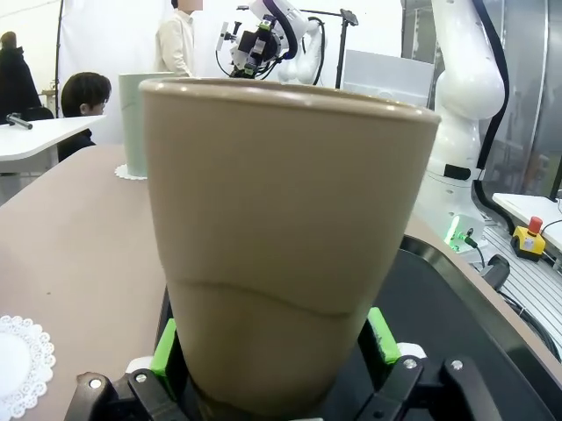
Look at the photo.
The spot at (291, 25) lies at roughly 61.6cm from the camera.
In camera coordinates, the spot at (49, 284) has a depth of 21.4cm.
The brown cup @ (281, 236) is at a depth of 6.2cm.
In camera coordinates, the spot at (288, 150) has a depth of 5.4cm.
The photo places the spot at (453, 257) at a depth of 32.4cm.
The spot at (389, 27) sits 263.3cm from the camera.
